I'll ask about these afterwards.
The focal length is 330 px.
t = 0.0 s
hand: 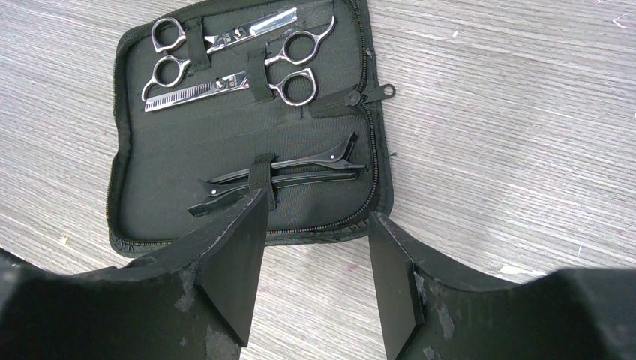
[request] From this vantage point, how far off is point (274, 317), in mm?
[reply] Approx. 244 millimetres.
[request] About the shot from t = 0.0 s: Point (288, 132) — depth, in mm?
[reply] Approx. 239 millimetres.
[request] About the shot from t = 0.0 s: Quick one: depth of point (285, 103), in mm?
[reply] Approx. 242 millimetres.
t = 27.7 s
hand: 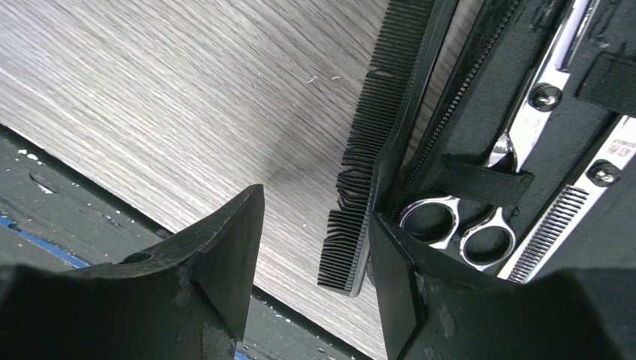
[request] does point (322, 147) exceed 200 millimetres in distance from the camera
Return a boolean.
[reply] False
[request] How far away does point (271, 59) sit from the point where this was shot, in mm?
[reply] Approx. 128 millimetres.
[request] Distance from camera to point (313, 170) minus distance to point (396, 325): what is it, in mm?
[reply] Approx. 54 millimetres.
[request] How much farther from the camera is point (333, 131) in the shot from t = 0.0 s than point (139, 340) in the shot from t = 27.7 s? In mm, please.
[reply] 176 millimetres.
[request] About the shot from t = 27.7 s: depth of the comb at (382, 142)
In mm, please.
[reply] Approx. 138 millimetres.
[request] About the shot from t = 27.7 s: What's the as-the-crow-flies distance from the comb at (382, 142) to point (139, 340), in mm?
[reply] Approx. 110 millimetres.
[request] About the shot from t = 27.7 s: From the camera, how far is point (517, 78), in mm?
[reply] Approx. 112 millimetres.
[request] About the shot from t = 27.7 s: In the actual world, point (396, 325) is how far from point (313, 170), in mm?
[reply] Approx. 77 millimetres.
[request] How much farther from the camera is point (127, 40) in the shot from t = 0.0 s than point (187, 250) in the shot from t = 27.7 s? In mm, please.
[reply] 186 millimetres.
